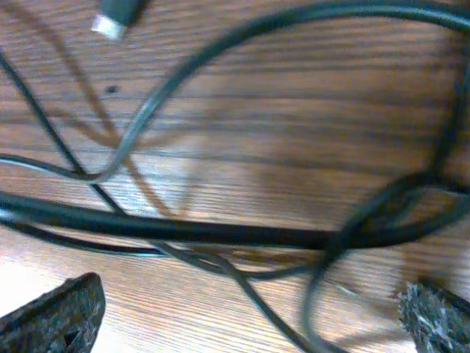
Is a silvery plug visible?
yep
